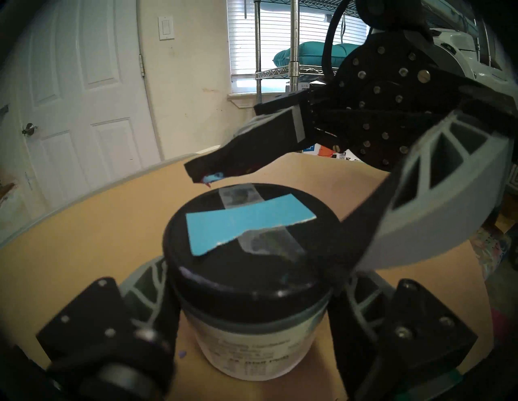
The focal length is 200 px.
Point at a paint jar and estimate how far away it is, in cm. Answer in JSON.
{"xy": [254, 305], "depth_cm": 5.1}
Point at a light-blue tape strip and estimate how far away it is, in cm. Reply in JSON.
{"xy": [211, 229], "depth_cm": 7.1}
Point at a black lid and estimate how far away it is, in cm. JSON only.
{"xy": [232, 284], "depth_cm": 5.2}
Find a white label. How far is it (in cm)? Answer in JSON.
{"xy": [247, 357], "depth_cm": 6.9}
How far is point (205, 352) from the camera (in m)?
0.088
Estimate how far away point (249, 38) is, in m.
0.919
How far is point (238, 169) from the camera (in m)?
0.111
